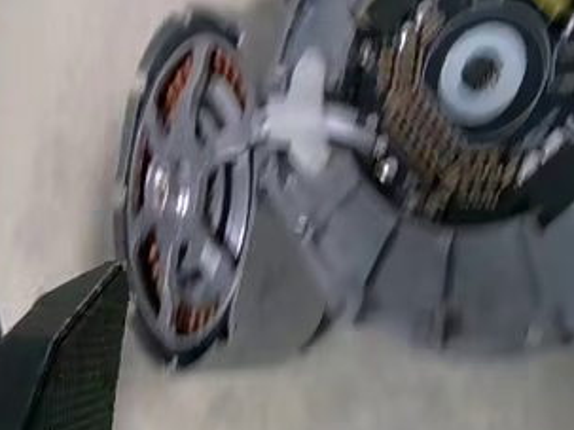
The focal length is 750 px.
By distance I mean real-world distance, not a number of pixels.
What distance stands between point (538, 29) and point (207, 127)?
0.076m

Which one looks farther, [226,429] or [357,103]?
[226,429]

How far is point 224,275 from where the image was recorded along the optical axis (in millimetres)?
145

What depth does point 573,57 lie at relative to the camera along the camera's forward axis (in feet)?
0.311

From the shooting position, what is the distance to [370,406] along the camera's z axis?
142mm

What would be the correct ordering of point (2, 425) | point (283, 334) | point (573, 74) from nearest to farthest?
point (2, 425) → point (573, 74) → point (283, 334)

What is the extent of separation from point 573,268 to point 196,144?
0.090m

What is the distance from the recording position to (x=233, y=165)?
142 millimetres

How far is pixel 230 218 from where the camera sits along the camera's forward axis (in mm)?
144

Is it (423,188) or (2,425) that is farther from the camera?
(423,188)

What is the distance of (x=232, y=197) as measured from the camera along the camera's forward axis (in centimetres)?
14.3

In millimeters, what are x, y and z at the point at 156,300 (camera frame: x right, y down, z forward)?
(-30, 19, 172)

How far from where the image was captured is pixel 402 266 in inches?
4.27

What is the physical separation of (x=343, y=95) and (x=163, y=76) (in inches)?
2.66

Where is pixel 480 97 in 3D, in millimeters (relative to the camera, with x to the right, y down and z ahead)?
(27, -17, 105)

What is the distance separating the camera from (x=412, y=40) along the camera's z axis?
0.113m

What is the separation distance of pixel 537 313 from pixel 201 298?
7.8 cm

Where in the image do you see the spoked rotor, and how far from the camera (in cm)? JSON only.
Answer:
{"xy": [514, 65], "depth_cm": 10.1}
